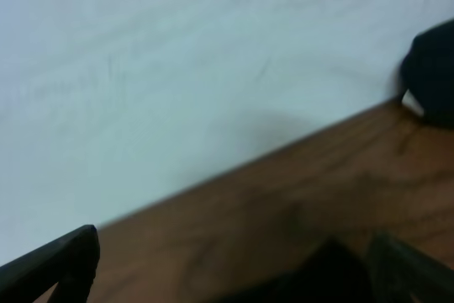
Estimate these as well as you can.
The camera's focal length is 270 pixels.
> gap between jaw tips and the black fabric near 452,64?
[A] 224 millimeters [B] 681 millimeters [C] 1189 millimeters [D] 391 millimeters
A
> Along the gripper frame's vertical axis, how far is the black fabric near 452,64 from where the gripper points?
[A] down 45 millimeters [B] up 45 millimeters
B
